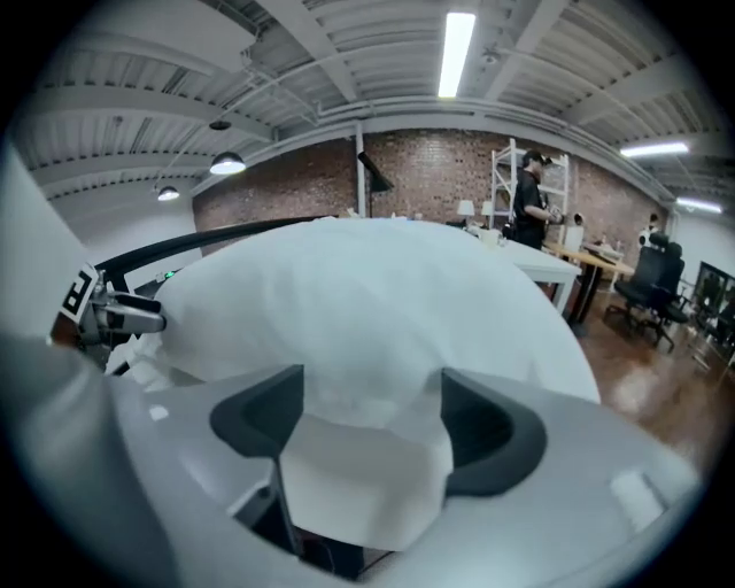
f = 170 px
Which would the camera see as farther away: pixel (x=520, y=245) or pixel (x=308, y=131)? pixel (x=308, y=131)
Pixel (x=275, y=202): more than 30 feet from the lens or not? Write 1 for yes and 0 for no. 0
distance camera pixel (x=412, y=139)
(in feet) 7.2
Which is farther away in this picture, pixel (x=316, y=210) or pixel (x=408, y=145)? pixel (x=316, y=210)
